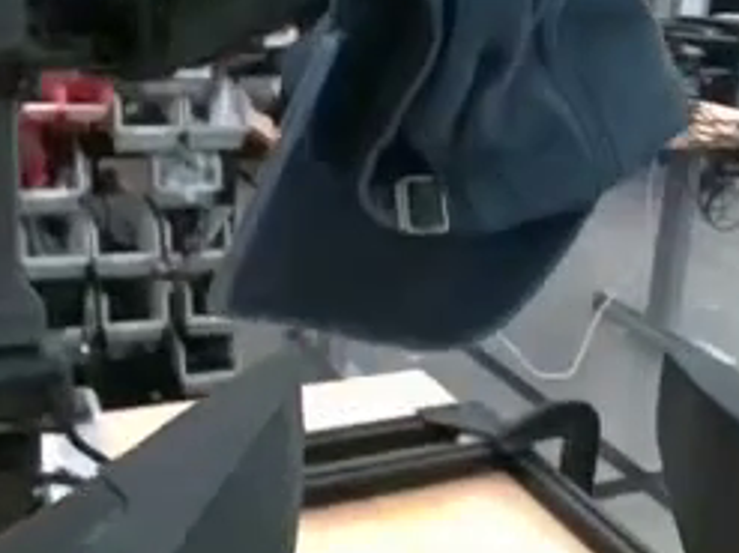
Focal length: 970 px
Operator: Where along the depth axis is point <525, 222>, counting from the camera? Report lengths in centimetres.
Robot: Roughly 35.5 centimetres.
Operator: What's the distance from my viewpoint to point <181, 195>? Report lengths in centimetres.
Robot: Roughly 221.8 centimetres.
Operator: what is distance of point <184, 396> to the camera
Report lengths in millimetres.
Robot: Roughly 2320 millimetres.
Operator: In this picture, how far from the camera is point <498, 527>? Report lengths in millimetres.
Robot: Roughly 679 millimetres.
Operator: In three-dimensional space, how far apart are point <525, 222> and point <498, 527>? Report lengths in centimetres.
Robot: Roughly 37.8 centimetres.
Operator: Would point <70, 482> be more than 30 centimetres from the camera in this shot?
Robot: Yes.
